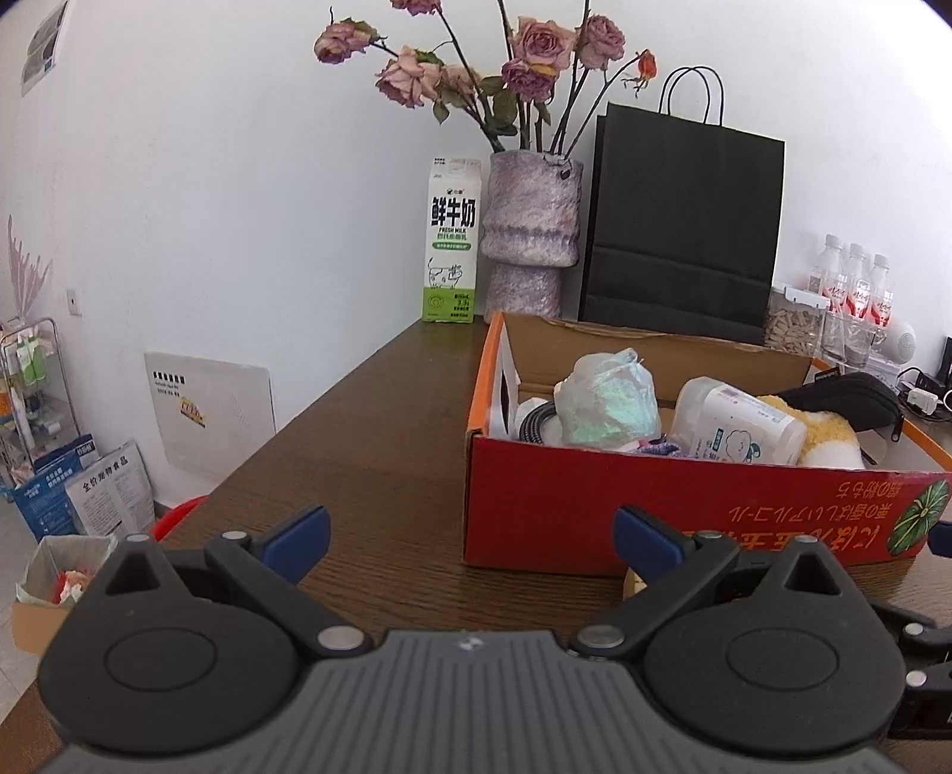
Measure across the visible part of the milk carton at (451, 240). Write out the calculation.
Actual span ≈ 6.9 cm
Endpoints: (426, 239), (477, 242)
Span in pixels = √((477 - 426)² + (242 - 239)²) = 51 px
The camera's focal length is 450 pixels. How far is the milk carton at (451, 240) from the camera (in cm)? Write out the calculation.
Depth = focal length × actual span / span in pixels = 450 × 6.9 / 51 = 60.9 cm
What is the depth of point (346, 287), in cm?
73.6
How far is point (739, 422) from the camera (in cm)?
22.7
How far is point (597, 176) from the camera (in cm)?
51.3
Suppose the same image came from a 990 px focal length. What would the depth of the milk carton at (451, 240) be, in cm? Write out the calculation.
Depth = focal length × actual span / span in pixels = 990 × 6.9 / 51 = 133.9 cm
